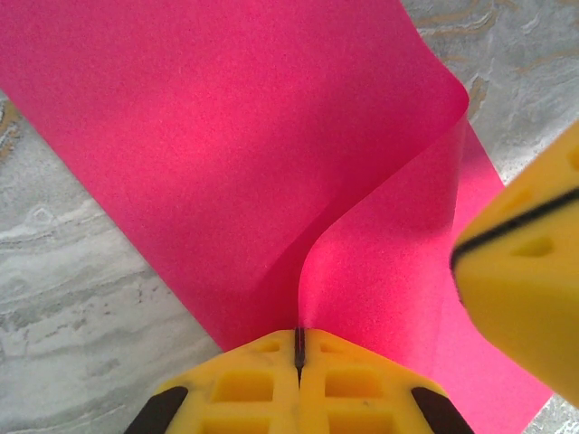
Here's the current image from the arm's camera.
Determine whether the spot at x=375, y=376 is located at a distance greater than 90mm from the camera.
Answer: no
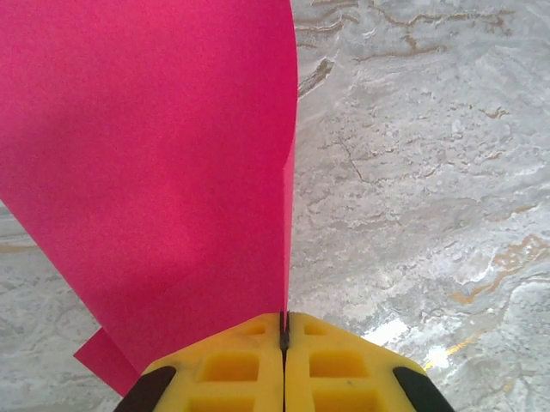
Determine whether the spot at x=494, y=40 is located at a distance greater than 400mm from the camera.
Answer: no
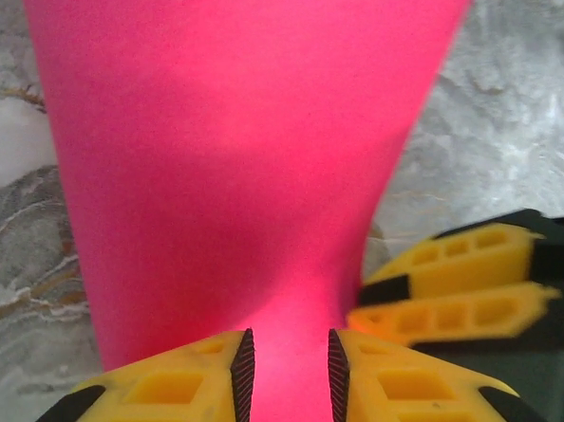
Determine whether the spot at x=293, y=375 is located at a distance greater than 300mm from the camera.
Answer: no
